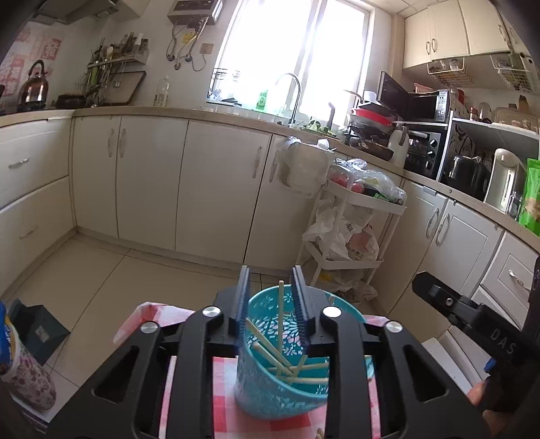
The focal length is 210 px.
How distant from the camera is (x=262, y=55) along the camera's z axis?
1170 millimetres

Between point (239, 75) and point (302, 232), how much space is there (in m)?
1.16

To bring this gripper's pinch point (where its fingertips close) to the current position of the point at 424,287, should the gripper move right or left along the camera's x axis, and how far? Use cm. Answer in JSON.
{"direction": "right", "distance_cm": 11.5}

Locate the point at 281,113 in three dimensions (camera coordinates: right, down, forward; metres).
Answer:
(0.092, -0.735, 1.309)

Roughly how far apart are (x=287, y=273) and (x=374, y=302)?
545mm

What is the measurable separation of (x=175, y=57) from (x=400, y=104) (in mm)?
1624

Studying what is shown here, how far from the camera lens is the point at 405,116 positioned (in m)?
1.15

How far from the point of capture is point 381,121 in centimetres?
101.0

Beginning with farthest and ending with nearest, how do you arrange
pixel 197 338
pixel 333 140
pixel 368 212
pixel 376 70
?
pixel 376 70
pixel 333 140
pixel 368 212
pixel 197 338

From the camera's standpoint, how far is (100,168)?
0.79 m

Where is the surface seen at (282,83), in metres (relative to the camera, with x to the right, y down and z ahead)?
(0.100, -0.974, 1.255)

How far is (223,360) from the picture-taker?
0.25 meters

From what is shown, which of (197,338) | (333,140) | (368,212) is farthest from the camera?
(333,140)

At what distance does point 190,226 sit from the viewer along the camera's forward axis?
97.1 centimetres

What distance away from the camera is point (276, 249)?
1.05 metres

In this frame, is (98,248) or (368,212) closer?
(368,212)

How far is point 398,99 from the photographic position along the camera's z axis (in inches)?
42.40

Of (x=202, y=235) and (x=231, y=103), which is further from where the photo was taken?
(x=231, y=103)

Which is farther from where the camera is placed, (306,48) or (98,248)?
(306,48)

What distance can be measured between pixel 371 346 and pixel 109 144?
115.3 centimetres

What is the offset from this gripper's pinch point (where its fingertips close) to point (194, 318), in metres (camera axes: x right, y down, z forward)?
(-0.031, 0.007, -0.054)

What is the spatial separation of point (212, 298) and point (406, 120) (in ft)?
5.55

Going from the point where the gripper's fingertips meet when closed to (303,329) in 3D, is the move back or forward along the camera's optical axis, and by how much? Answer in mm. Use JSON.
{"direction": "back", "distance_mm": 50}

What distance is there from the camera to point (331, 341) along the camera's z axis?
0.07m

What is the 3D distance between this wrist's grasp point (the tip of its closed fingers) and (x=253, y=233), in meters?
0.89

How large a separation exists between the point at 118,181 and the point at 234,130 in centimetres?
64.1

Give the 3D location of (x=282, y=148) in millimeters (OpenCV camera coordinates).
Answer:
(56, -289, 813)
